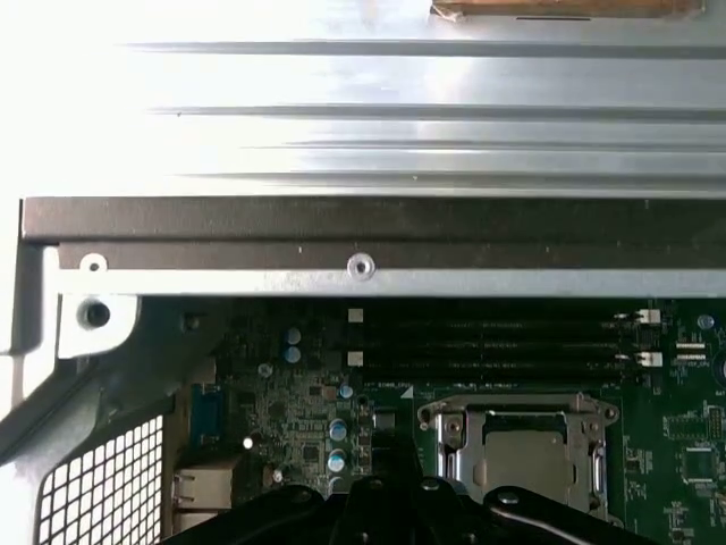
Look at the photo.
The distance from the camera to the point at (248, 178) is 0.256 meters.
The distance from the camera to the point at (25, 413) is 0.089 meters.
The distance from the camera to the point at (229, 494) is 0.195 meters.
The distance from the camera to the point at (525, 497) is 0.106 meters.
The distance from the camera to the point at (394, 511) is 0.097 meters.
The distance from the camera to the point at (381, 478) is 0.112 meters.
